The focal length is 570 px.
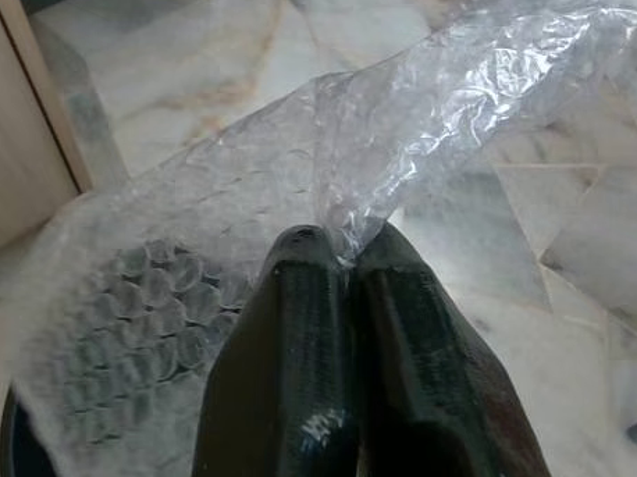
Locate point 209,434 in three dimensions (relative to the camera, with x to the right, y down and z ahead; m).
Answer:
(-0.012, 0.021, 0.063)

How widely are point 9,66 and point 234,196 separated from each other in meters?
0.402

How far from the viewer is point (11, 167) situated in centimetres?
54.5

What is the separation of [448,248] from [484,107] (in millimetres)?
788

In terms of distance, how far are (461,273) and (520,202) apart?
0.564 ft

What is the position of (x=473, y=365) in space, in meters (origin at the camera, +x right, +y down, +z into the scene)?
(0.017, 0.014, 0.064)

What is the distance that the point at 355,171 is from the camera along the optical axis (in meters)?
0.092

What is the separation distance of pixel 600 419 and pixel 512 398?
853 millimetres

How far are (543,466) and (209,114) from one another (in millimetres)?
854

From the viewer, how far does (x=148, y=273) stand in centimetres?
15.0

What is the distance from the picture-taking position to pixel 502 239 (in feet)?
2.906

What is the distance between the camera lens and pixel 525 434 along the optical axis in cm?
6.3

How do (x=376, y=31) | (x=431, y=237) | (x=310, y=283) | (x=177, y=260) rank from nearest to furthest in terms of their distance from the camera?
(x=310, y=283), (x=177, y=260), (x=431, y=237), (x=376, y=31)

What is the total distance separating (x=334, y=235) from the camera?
8.5 cm

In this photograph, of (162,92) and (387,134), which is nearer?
(387,134)

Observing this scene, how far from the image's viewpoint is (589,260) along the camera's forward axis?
904mm

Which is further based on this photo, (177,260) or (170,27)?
(170,27)

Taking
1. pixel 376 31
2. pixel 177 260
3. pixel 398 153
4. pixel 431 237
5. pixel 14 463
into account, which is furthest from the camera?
pixel 376 31

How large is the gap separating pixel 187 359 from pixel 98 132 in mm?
769

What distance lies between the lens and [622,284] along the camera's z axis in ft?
2.949

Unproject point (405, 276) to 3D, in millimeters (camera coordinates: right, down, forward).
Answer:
(11, 5, 72)

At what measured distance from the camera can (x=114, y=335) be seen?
14.8cm

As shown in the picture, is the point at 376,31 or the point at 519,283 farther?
the point at 376,31
